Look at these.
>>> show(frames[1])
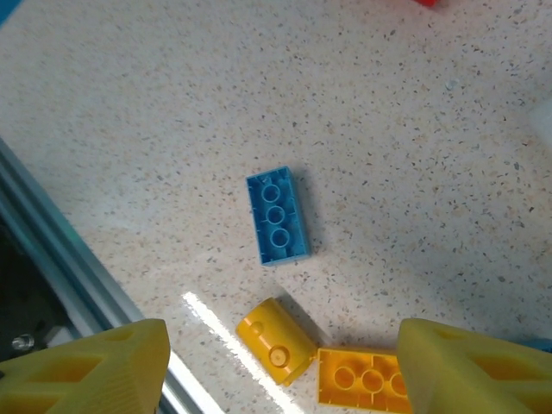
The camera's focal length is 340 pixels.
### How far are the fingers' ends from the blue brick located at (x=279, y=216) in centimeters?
14.8

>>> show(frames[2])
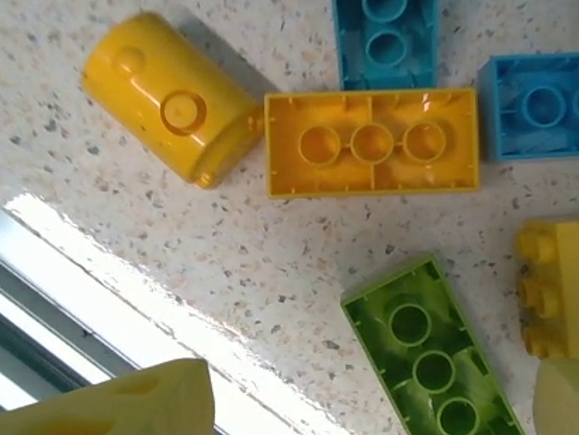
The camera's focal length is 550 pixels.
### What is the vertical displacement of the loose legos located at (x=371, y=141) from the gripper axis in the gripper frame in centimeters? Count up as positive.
0.8

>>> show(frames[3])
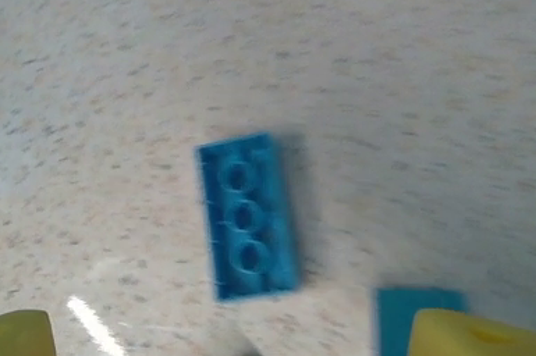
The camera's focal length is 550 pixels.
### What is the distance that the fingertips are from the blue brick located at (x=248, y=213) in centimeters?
12.5

